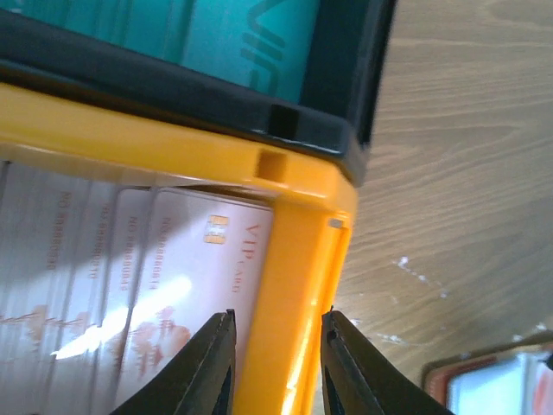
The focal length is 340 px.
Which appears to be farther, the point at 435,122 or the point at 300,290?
the point at 435,122

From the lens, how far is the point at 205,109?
0.220 feet

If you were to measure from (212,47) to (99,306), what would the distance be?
0.104 meters

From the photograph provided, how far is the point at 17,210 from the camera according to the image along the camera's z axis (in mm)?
107

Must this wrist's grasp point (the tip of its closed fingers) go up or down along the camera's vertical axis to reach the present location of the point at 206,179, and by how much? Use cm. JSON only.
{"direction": "up", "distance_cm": 4.1}

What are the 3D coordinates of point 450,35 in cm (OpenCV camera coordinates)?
(9.8, -9.8, 18.8)

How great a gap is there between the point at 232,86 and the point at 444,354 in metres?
0.216

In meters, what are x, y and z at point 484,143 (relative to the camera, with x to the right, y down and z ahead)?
(0.127, -0.041, 0.205)

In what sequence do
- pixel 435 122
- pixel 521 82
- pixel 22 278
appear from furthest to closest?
pixel 521 82
pixel 435 122
pixel 22 278

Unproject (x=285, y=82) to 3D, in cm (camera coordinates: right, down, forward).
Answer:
(0.4, -5.6, 14.6)

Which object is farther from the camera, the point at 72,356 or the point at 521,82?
the point at 521,82

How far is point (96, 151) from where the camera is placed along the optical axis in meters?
0.063

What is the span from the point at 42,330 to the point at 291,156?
0.337 ft

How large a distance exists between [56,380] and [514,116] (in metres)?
0.273

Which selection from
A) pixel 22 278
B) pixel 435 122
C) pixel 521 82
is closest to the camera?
pixel 22 278

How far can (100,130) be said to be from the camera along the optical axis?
2.46 inches

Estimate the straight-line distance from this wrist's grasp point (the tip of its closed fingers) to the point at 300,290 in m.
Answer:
0.029

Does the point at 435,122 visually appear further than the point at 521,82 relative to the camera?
No

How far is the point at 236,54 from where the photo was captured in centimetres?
13.4

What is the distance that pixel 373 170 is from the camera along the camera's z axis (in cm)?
17.9

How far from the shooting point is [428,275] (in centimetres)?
20.0

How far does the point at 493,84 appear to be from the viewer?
20.3 cm

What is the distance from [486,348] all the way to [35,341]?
0.253 m

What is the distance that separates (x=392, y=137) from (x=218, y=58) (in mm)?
100

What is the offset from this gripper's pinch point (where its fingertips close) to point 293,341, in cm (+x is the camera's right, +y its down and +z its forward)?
(0.6, 1.3, 2.7)

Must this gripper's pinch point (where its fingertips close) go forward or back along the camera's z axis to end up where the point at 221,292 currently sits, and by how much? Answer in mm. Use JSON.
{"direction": "forward", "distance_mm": 38}

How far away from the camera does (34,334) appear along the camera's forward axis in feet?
0.365
